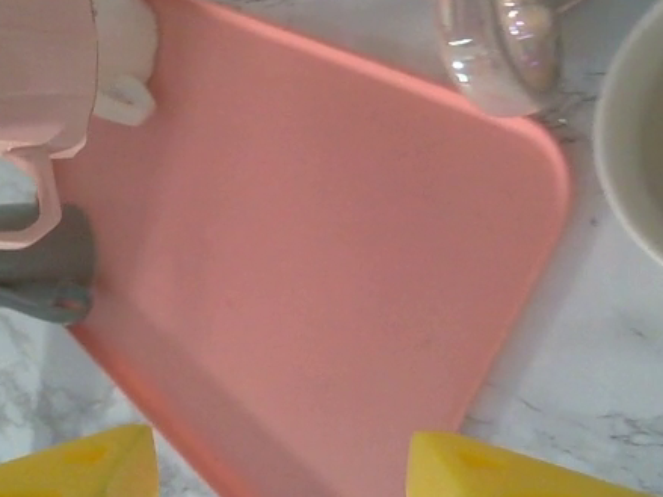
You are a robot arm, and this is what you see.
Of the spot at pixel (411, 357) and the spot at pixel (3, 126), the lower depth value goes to the spot at pixel (3, 126).
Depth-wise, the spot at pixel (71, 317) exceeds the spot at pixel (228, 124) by 5cm.
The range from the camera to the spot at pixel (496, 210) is 27cm.
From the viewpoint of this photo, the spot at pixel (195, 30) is 37cm away.
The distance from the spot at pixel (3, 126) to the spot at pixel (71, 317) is 24cm.
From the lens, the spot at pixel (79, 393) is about 47cm away.
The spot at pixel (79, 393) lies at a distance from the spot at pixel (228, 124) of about 27cm.
